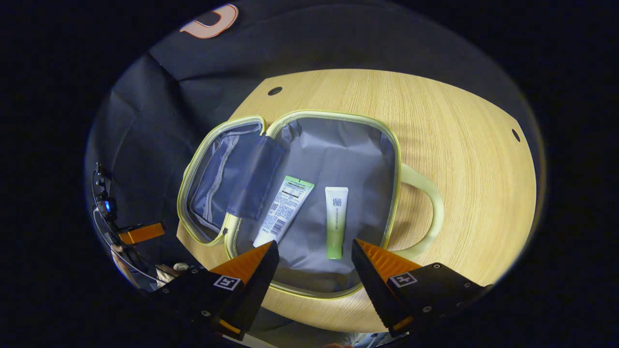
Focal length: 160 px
Input: Determine whether the surface at (274, 245) is positioned at a distance of less than 8.2 cm from the camera. (yes/no)
Output: no
Input: Depth to the suitcase at (310, 120), please. (Unit: centimeters) Tell me briefly.
Output: Roughly 25.1 cm from the viewpoint.
Input: Distance of the white tube at (283, 210) from the lens? (Unit: centimeters) Tell me briefly.
Output: About 23.3 cm.
Input: The surface at (340, 128) from the white tube at (283, 210), distance? (Unit: centimeters) Tell me briefly.
Output: It comes to 17.4 cm.
Input: Let me know the depth of the surface at (331, 126). (Unit: centimeters) Tell me briefly.
Output: 24.5 cm, roughly.
Input: I want to know how far the surface at (398, 152) is from the camera. (Unit: centimeters) Tell me briefly.
Output: Depth: 16.4 cm.
Input: Checking: how far is the surface at (340, 128) from my camera right now? (Unit: centimeters) Tell me briefly.
Output: The depth is 24.0 cm.
